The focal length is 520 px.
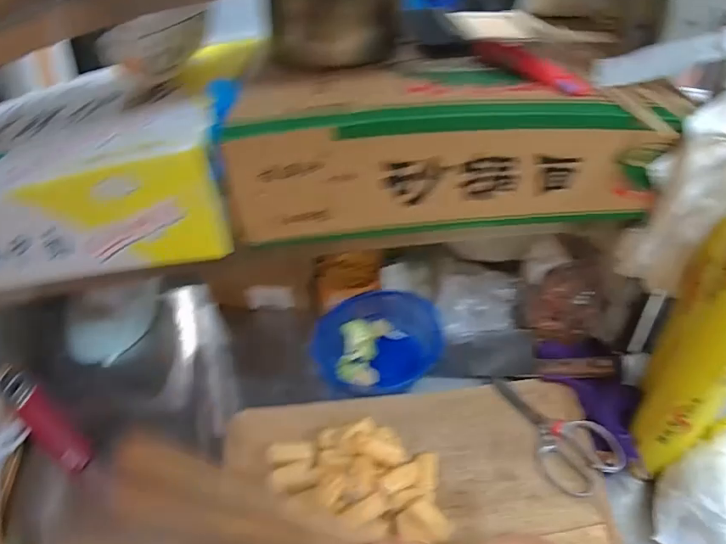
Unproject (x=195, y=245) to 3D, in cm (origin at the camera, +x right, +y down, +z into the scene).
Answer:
(-17.2, -2.9, 51.3)

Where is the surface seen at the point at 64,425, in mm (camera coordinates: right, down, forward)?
(-479, 216, 694)

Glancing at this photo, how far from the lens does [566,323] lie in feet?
2.360

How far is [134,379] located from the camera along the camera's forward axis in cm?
78.9

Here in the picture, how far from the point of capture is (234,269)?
0.856m

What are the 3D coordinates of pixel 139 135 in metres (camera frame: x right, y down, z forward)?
(-0.228, -0.137, 0.478)

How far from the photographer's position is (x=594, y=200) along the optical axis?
51.2cm

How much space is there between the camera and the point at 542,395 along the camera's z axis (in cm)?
66.9

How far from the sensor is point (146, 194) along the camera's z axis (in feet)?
1.528

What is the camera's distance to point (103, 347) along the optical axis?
2.575 ft

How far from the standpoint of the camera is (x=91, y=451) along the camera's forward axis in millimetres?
666

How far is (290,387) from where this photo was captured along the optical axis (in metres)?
0.869

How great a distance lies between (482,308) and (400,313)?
130 millimetres

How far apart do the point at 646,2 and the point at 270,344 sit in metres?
0.823
